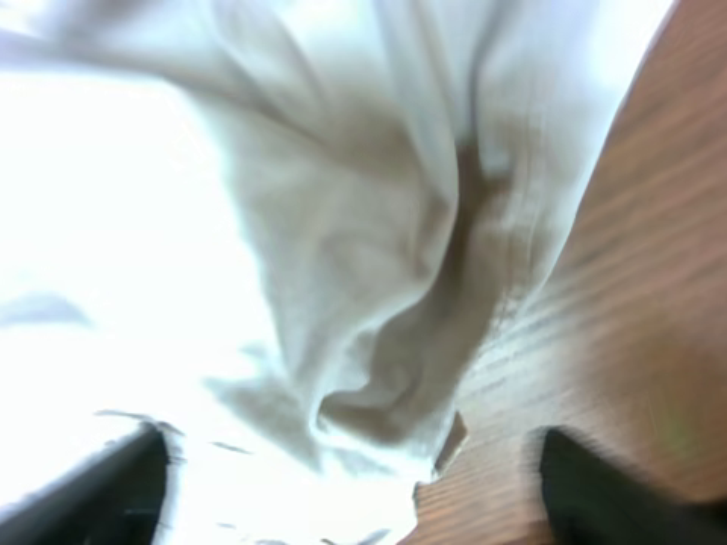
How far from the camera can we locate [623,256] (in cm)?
19.3

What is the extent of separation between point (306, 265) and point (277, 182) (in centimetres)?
3.6

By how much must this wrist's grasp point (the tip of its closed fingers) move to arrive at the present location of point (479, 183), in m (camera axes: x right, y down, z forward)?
(0.045, -0.067, 0.087)

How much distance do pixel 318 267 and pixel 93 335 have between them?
0.117 meters

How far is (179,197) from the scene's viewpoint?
0.192 meters

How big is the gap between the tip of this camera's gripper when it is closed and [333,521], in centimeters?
20.9

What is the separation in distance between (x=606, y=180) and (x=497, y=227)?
0.042 meters

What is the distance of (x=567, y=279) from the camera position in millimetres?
199

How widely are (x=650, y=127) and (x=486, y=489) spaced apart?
18.9cm

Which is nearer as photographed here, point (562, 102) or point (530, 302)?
point (562, 102)

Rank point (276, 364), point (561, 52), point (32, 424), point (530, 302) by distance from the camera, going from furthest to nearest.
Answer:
1. point (32, 424)
2. point (276, 364)
3. point (530, 302)
4. point (561, 52)

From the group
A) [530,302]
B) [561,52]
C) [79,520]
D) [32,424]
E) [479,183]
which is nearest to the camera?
[79,520]

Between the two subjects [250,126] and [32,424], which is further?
[32,424]

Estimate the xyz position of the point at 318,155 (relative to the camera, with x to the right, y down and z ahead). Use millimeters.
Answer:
(-17, -43, 182)

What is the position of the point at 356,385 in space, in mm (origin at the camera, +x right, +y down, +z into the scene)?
(-3, 52, 227)

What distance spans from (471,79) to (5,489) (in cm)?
33.4

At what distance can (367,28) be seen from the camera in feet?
0.525

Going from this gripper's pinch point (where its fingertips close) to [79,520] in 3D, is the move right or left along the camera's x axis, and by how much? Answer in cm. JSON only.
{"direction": "left", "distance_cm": 3.6}

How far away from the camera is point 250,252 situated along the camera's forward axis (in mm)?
201

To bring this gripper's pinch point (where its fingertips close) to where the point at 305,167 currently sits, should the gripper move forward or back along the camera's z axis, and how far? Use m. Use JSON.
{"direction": "forward", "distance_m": 0.089}

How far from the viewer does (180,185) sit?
0.190m

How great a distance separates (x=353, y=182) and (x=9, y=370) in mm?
200

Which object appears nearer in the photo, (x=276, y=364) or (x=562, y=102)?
(x=562, y=102)

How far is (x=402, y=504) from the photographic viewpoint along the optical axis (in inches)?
10.38

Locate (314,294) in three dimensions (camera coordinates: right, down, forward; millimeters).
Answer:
(-21, 9, 207)

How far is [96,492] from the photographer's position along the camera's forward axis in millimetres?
69

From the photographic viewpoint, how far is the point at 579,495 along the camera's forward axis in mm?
80
